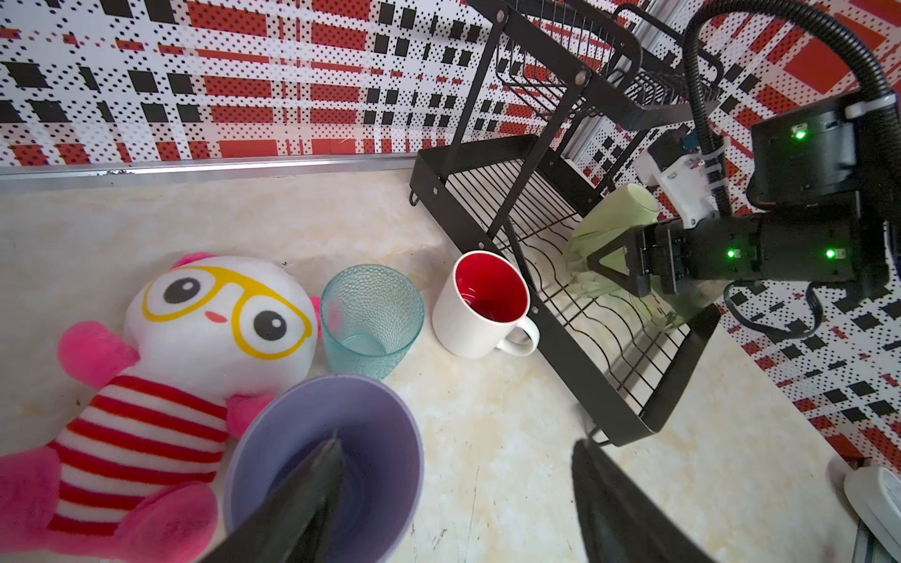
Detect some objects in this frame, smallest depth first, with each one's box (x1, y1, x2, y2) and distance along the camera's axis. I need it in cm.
- purple cup: [223, 375, 424, 563], 19.8 cm
- pink plush toy: [0, 254, 318, 563], 20.5 cm
- white and red mug: [432, 251, 540, 359], 37.8 cm

